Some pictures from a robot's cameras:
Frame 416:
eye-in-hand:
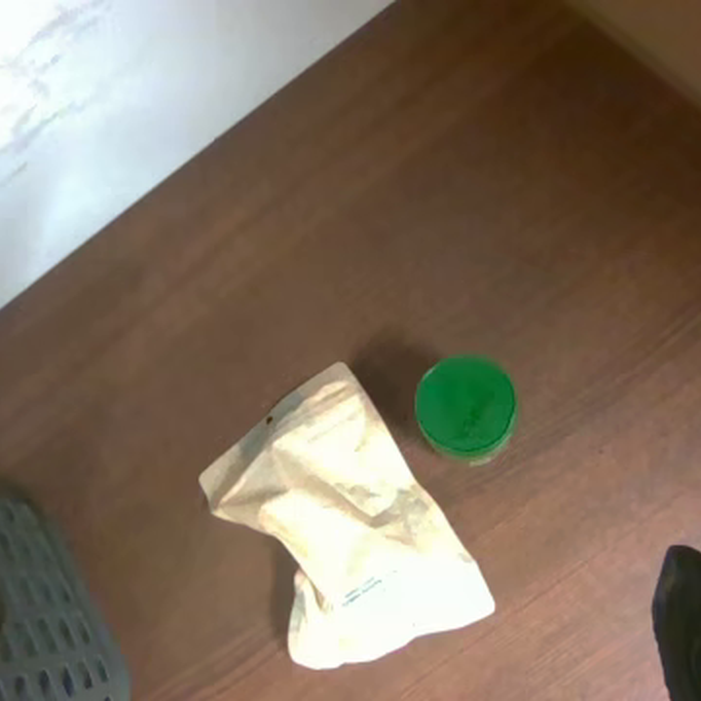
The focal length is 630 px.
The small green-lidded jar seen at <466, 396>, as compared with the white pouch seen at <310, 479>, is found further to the right in the image.
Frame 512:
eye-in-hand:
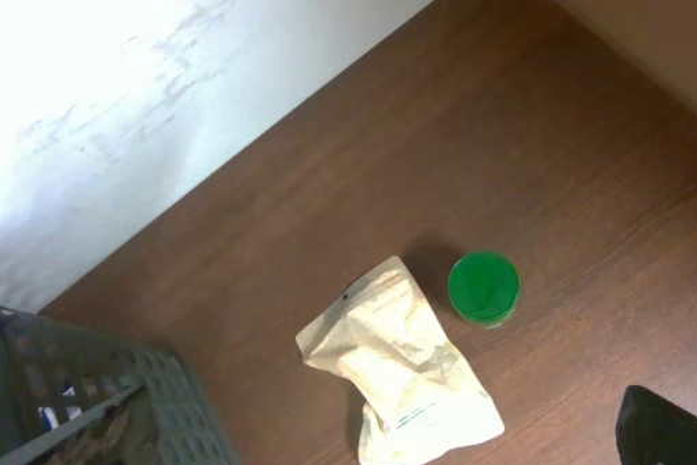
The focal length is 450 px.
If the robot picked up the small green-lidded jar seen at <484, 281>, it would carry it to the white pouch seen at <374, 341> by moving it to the left in the frame.
